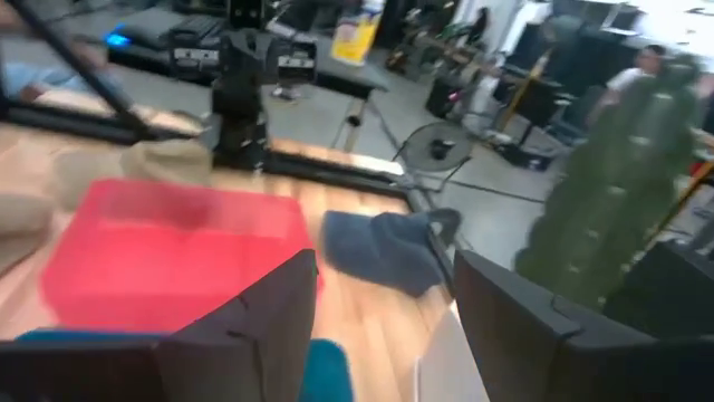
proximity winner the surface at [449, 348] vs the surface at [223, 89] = The surface at [449, 348]
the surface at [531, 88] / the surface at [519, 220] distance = 193.4 cm
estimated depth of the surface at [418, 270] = 52.0 cm
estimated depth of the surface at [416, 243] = 54.4 cm
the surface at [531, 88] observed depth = 407.5 cm
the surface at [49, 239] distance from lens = 41.6 cm
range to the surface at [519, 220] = 296.7 cm
